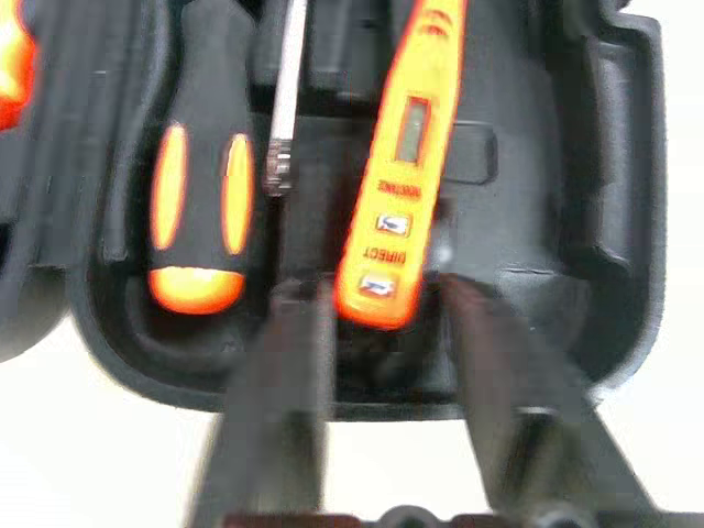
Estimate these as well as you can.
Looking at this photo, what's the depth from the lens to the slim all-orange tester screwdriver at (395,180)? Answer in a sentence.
In camera coordinates, the slim all-orange tester screwdriver at (395,180) has a depth of 0.089 metres.
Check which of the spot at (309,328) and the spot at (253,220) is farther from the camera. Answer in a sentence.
Comparing the spot at (253,220) and the spot at (309,328), the more distant object is the spot at (253,220).
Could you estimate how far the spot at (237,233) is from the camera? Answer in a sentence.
From the viewpoint of this photo, the spot at (237,233) is 0.105 metres away.
